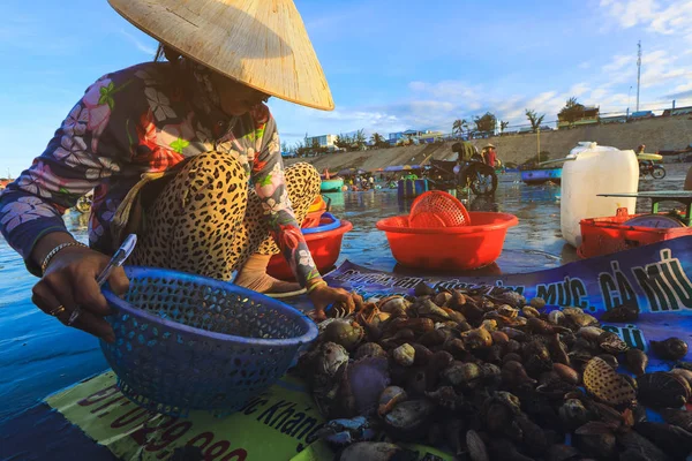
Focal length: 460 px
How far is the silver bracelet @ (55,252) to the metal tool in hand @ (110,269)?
0.112 metres
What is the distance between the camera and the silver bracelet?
0.644 metres
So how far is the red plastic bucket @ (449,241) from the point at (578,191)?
0.788 metres
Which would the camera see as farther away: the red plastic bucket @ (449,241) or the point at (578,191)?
the point at (578,191)
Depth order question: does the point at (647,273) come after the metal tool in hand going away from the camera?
yes
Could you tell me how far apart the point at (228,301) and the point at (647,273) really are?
0.950 metres
